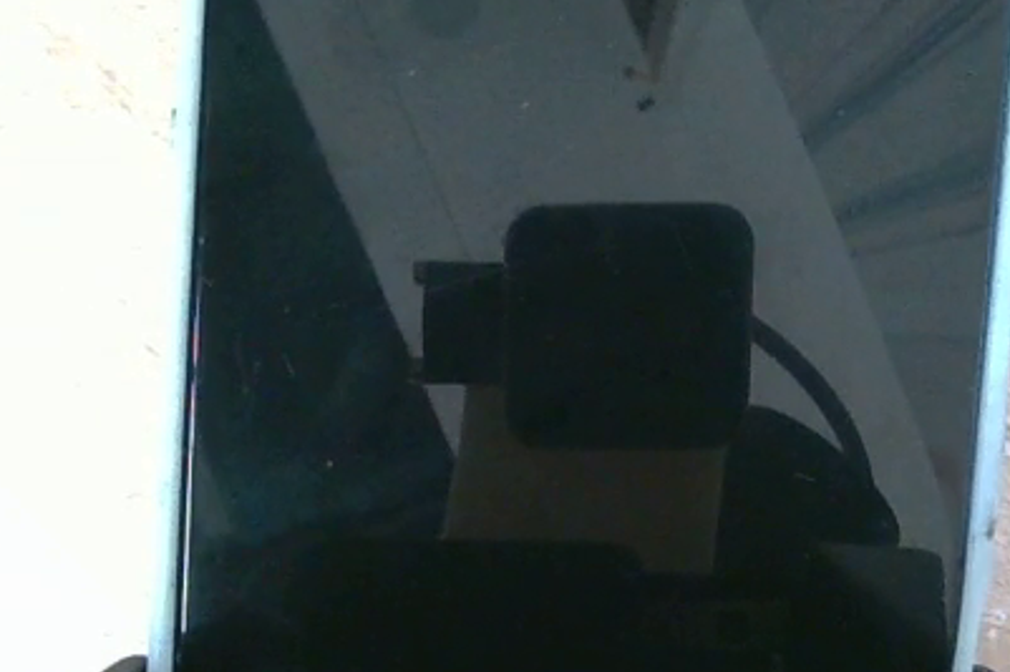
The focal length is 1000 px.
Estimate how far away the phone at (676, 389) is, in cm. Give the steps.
Physical size ≈ 7.2 cm
Opposite edges: (192, 362), (1002, 408)
Size in pixels = √((1002 - 192)² + (408 - 362)²) = 811 px
Distance = focal length · physical size / size in pixels = 1000 · 7.2 / 811 = 8.9 cm
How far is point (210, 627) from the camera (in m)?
0.09
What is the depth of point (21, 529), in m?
0.10
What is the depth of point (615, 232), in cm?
8.7
